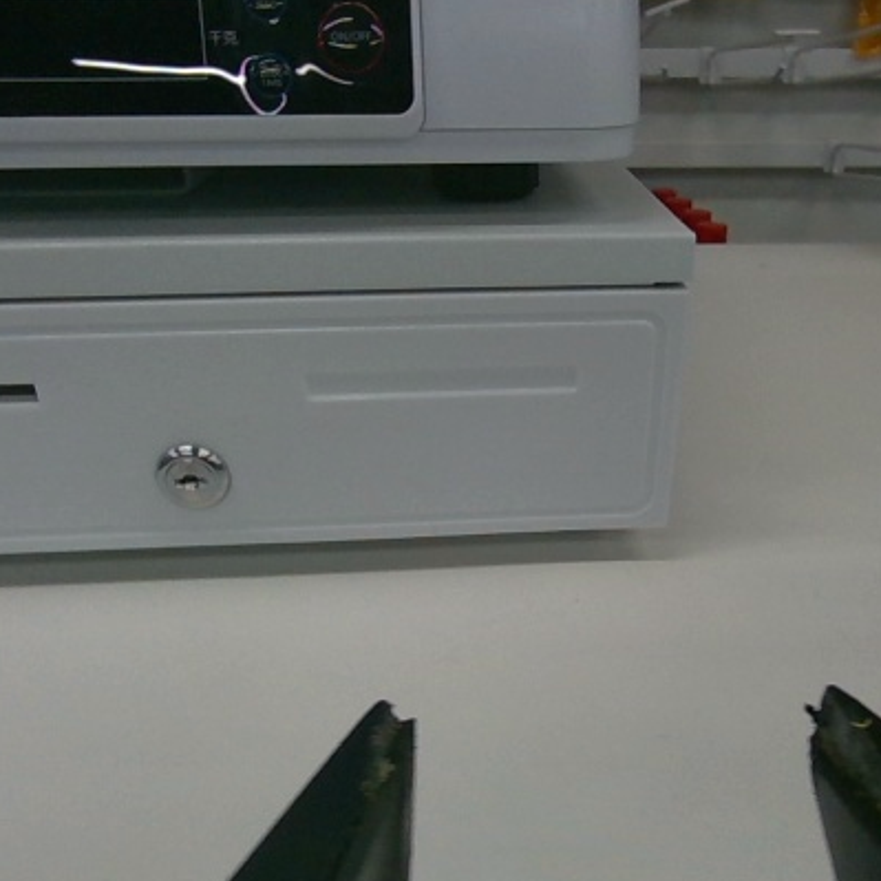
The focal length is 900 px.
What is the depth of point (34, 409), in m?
0.26
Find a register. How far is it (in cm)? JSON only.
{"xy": [221, 69], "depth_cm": 23.0}
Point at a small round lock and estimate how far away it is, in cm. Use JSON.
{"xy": [193, 475], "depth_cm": 27.4}
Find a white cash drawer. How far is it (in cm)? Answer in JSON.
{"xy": [243, 420], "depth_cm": 26.9}
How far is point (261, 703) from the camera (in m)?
0.25
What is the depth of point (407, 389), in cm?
27.0
